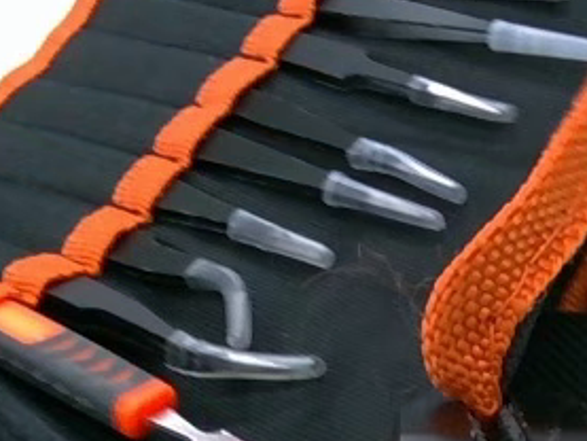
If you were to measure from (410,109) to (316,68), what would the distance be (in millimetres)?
23

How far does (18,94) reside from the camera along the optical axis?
20.6cm

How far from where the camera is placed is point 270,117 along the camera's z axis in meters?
0.174

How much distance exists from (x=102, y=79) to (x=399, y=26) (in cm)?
6.8

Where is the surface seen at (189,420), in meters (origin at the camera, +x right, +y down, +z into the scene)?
(-0.016, 0.031, 0.130)

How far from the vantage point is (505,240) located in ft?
0.288

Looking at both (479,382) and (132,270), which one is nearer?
(479,382)

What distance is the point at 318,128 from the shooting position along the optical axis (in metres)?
0.169

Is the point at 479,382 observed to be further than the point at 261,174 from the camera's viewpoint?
No

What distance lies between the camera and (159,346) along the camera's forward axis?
142 millimetres

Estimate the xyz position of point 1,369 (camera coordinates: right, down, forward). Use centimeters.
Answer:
(-4.8, 2.5, 14.2)

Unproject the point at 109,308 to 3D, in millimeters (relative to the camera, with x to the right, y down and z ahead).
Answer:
(-31, 15, 147)

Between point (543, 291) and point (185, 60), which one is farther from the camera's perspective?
point (185, 60)

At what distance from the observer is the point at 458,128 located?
0.531ft

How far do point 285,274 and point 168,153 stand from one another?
0.041m

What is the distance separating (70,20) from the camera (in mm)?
225

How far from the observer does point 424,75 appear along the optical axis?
0.566 ft

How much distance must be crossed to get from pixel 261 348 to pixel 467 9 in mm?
90

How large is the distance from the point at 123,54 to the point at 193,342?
88 mm

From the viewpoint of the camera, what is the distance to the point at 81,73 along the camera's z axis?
203mm

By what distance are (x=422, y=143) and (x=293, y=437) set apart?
0.066m
